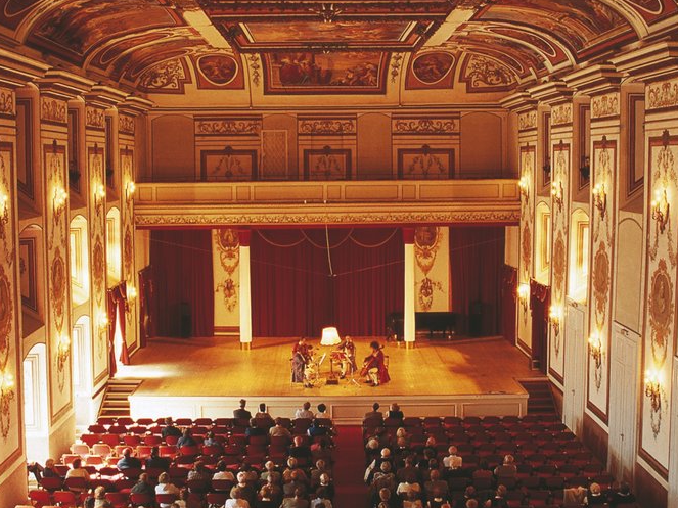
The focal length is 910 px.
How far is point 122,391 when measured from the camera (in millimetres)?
24390

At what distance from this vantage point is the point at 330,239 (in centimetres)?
3151

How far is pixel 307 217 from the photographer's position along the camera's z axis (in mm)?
28464

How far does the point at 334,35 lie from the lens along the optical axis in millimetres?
22379

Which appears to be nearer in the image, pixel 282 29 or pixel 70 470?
pixel 70 470

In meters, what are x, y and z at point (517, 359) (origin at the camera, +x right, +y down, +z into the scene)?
(5.39, 3.17, 27.41)

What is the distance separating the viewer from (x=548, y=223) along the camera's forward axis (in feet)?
81.8

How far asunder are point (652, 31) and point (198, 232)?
60.6 feet

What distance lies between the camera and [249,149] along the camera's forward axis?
30808 millimetres

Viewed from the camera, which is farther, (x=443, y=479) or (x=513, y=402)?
(x=513, y=402)

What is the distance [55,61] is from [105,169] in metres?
5.60

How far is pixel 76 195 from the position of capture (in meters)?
22.3

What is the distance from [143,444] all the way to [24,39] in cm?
857

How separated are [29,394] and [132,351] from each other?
9.27 m

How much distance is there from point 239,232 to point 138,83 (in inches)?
221

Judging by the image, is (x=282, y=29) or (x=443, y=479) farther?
(x=282, y=29)

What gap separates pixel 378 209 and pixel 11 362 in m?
13.9

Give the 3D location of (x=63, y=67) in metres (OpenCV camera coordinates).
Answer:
(-6.09, -4.12, 20.33)

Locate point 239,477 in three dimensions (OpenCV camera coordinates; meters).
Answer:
(-1.74, 3.92, 15.97)

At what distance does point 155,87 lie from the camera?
30.1 metres

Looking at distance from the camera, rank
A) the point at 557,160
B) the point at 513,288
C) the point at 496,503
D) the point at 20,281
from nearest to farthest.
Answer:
the point at 496,503, the point at 20,281, the point at 557,160, the point at 513,288

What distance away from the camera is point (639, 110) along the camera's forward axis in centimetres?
1807

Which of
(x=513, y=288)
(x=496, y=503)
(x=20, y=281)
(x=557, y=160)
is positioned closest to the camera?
(x=496, y=503)
